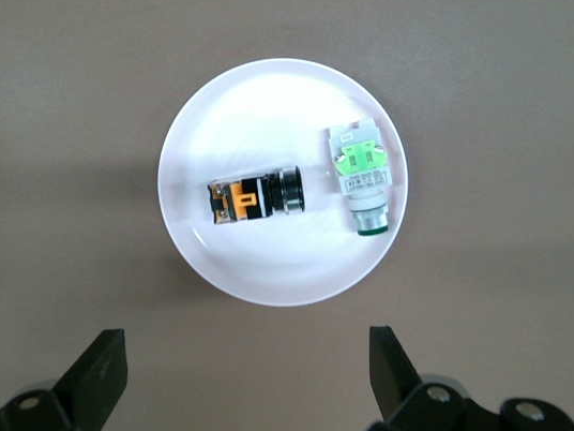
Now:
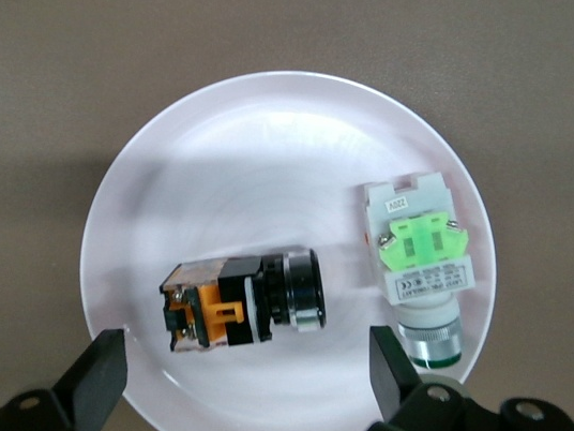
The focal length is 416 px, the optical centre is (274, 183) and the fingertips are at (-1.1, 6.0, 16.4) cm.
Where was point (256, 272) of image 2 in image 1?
[263, 176]
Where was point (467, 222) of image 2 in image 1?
[390, 148]
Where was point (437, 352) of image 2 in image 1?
[371, 224]
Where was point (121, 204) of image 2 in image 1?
[181, 142]
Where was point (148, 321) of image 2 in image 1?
[197, 214]
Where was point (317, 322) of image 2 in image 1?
[299, 207]
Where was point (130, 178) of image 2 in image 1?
[186, 126]
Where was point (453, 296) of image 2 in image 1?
[380, 191]
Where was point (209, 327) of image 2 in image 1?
[236, 209]
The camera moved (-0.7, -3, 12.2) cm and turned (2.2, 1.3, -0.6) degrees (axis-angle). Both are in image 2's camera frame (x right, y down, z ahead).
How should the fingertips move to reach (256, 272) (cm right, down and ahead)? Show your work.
Match in image 1: (263, 176)
Lens distortion: small
Without the rotation = (263, 176) rotated by (-2.2, -1.3, 0.6) degrees = (254, 192)
Disparity in y = 192 - 272 = -80 px
Pixels from centre = 192 - 183 = 9 px
Depth = (focal length * move down - pixels from centre * move ahead) / disparity = (416 * (-3) - 9 * 12.2) / (-80) = (-1248 - 109.8) / (-80) = -1357.8 / (-80) = 17.0 cm
Right of the camera = (x - centre x) * depth / focal length = (256 - 274) * 17.0 / 416 = -0.7 cm
Down from the camera = (y - centre y) * depth / focal length = (272 - 183) * 17.0 / 416 = 3.6 cm
Offset = (right, down, depth) - fingertips = (-0.7, 3.6, 17.0) - (-1.1, 6.0, 16.4) = (0.4, -2.4, 0.6) cm
If I closed now, would that point be between the fingertips? no
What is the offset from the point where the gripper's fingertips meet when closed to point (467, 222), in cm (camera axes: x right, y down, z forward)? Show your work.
Match in image 1: (390, 148)
Lens distortion: small
Without the rotation = (390, 148) rotated by (-2.2, -1.3, 0.6) degrees = (380, 165)
Disparity in x = 380 - 467 = -87 px
Pixels from centre = 380 - 274 = 106 px
Depth = (focal length * move right - pixels from centre * move ahead) / disparity = (416 * (-0.7) - 106 * 12.2) / (-87) = (-291.2 - 1293.2) / (-87) = -1584.4 / (-87) = 18.2 cm
Right of the camera = (x - centre x) * depth / focal length = (467 - 274) * 18.2 / 416 = 8.4 cm
Down from the camera = (y - centre y) * depth / focal length = (222 - 183) * 18.2 / 416 = 1.7 cm
Offset = (right, down, depth) - fingertips = (8.4, 1.7, 18.2) - (-1.1, 6.0, 16.4) = (9.5, -4.3, 1.8) cm
If I closed now, would that point be between the fingertips? no
